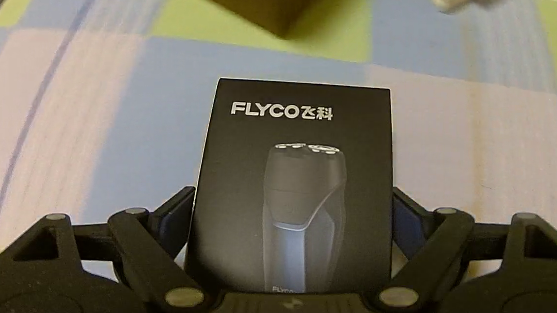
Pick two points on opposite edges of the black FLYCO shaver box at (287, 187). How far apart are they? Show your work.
Actual size ≈ 7.4 cm
Edge pixels: (198, 182), (391, 193)
Size in pixels = √((391 - 198)² + (193 - 182)²) = 193 px
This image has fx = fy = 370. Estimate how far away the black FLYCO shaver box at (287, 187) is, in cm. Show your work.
Distance = focal length × actual size / size in pixels = 370 × 7.4 / 193 = 14.2 cm
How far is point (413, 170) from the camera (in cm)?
19.2
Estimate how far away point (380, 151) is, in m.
0.140
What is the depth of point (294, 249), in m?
0.122
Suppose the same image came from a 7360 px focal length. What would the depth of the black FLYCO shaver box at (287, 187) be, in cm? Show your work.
Distance = focal length × actual size / size in pixels = 7360 × 7.4 / 193 = 282.2 cm
